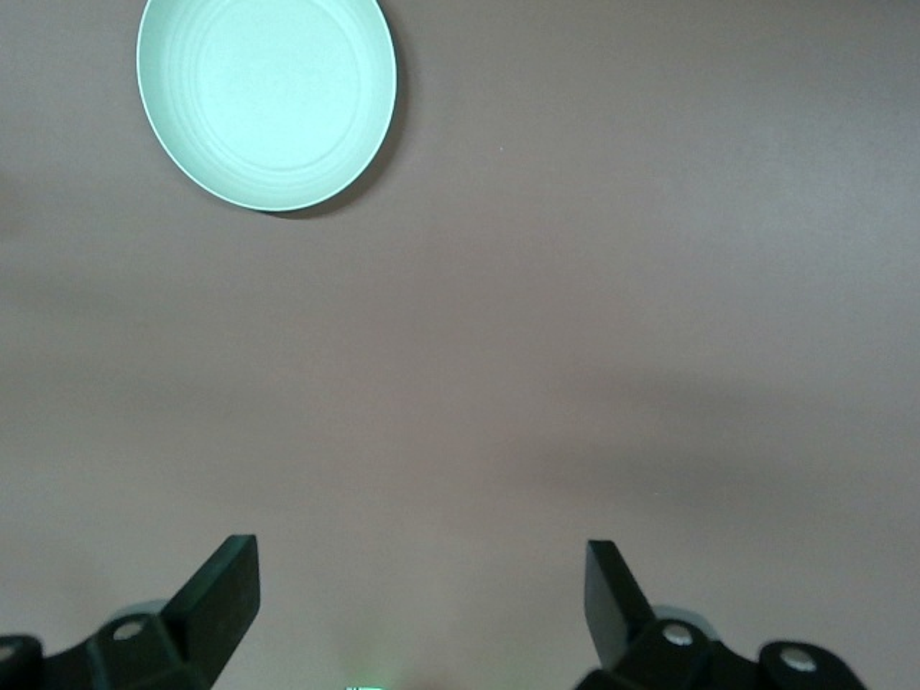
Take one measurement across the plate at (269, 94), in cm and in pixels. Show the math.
Real size ≈ 21.9 cm
Opposite edges: (144, 105), (393, 105)
Size in pixels = 393 - 144 = 249 px
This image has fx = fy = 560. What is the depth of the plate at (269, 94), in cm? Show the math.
Distance from the camera = focal length * real size / size in pixels = 560 * 21.9 / 249 = 49.3 cm
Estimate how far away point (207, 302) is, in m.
0.549
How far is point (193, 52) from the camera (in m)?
0.493
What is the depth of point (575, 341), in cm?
54.5
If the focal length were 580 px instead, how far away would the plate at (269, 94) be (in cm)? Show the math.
Distance from the camera = focal length * real size / size in pixels = 580 * 21.9 / 249 = 51.0 cm
